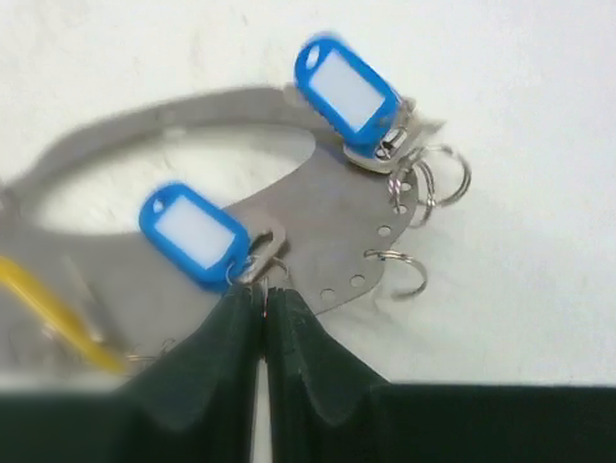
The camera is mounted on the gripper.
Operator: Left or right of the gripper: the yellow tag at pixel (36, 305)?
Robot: left
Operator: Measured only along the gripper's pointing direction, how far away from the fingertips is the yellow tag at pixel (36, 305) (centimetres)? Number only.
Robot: 1.2
